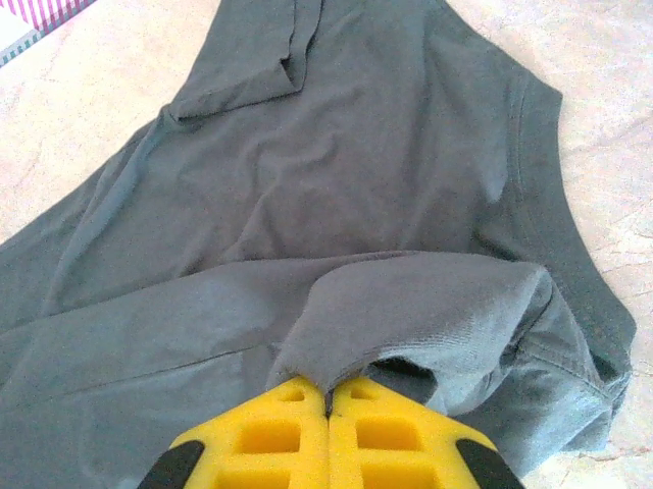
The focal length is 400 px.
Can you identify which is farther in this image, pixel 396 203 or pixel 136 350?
pixel 136 350

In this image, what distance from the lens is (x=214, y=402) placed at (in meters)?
0.309

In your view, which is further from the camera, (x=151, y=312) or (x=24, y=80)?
(x=24, y=80)

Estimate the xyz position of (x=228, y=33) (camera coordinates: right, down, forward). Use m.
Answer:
(-0.085, -0.193, 0.361)

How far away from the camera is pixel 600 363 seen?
0.231 meters

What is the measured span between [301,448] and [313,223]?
0.843 ft

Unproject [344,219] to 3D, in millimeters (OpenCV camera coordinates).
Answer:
(17, -20, 307)

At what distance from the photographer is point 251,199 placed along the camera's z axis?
335mm

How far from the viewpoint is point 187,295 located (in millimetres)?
321

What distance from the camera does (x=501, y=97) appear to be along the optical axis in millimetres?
281

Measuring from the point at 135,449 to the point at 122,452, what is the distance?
0.041ft

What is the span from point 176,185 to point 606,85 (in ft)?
1.109

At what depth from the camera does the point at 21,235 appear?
0.416m

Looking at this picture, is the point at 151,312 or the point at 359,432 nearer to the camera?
the point at 359,432

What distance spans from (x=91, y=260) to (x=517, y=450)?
37.4 centimetres

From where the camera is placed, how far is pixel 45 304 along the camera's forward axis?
380mm

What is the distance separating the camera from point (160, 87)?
380 mm
